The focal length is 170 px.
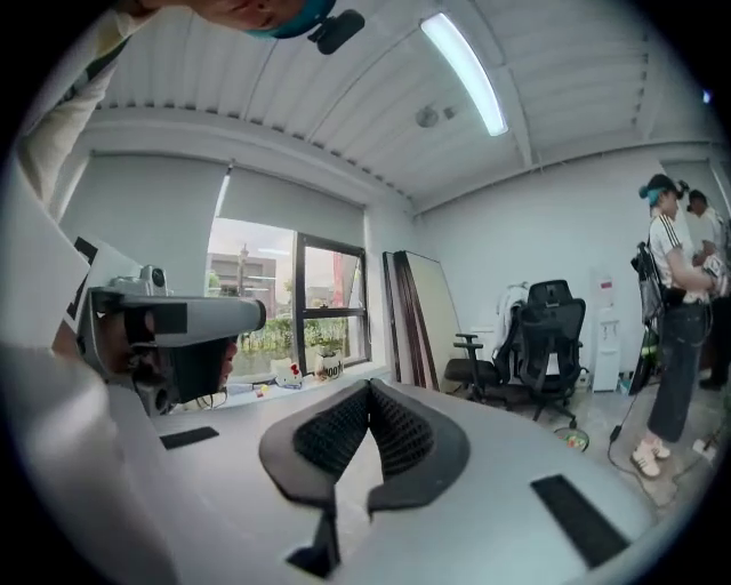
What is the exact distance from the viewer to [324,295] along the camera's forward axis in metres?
2.034

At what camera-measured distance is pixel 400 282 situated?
222.0cm

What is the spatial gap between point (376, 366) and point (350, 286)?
1087 mm

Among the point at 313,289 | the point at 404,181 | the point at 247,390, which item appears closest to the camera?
the point at 247,390

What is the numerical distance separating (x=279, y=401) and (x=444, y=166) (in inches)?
136.05

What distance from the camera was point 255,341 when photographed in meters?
1.466

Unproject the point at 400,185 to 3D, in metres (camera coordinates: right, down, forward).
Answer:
(0.510, -1.765, 2.515)

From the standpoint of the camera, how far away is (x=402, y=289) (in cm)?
219.3

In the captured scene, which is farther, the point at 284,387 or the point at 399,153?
the point at 399,153

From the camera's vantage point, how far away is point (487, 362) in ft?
5.159

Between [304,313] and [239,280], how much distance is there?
73.9 centimetres

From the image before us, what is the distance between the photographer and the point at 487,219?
2198 millimetres

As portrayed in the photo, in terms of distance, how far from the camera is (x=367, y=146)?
175.8 cm

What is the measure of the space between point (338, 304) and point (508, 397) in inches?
89.84

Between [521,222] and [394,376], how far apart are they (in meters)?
2.719

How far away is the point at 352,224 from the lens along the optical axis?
7.612 ft

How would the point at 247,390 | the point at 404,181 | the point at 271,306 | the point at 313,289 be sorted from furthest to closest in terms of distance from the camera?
the point at 404,181 > the point at 313,289 > the point at 271,306 > the point at 247,390

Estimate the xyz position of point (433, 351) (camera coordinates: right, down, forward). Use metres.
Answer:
(0.752, 0.662, 1.896)

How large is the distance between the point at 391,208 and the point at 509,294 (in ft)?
6.952

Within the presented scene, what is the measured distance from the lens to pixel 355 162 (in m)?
1.993

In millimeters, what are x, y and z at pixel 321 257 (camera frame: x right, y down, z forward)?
(-575, -449, 2040)

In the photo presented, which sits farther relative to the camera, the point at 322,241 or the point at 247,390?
the point at 322,241
